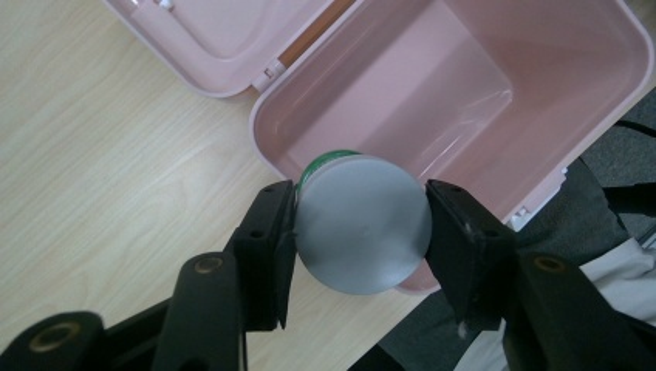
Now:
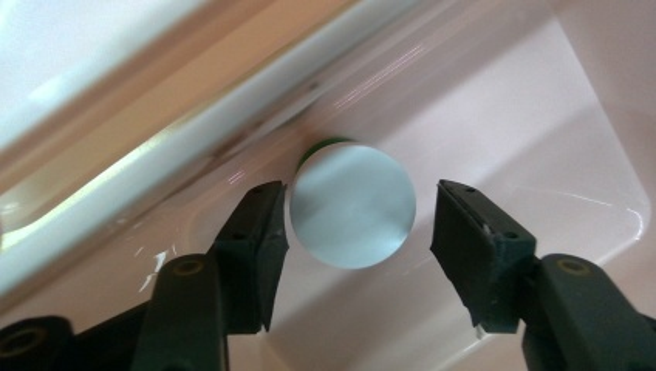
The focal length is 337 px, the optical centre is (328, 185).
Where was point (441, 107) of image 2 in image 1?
[391, 50]
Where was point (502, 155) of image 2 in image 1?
[427, 70]
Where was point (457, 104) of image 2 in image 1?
[398, 47]
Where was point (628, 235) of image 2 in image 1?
[505, 102]
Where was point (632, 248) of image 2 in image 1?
[507, 108]
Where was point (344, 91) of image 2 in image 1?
[341, 51]
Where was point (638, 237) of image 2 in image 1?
[509, 102]
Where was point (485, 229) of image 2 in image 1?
on the gripper
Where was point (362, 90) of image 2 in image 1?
[350, 48]
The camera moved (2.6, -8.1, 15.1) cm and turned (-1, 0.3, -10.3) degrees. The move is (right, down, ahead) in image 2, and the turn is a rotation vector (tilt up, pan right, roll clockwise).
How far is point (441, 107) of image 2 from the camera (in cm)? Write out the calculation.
Match in image 1: (391, 50)
Lens distortion: small
Corrected for the turn = (391, 50) rotated by (1, -0.3, 10.3) degrees = (413, 57)
Disparity in y = 57 - 107 = -50 px
Pixels from centre = 57 - 185 = -128 px
Depth = (focal length * move down - pixels from centre * move ahead) / disparity = (337 * (-8.1) - (-128) * 15.1) / (-50) = (-2729.7 - (-1932.8)) / (-50) = -796.9 / (-50) = 15.9 cm
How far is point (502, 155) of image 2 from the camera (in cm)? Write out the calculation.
Match in image 1: (427, 70)
Lens distortion: small
Corrected for the turn = (427, 70) rotated by (1, -0.3, 10.3) degrees = (445, 83)
Disparity in y = 83 - 155 = -72 px
Pixels from centre = 83 - 185 = -102 px
Depth = (focal length * move down - pixels from centre * move ahead) / disparity = (337 * (-8.1) - (-102) * 15.1) / (-72) = (-2729.7 - (-1540.2)) / (-72) = -1189.5 / (-72) = 16.5 cm
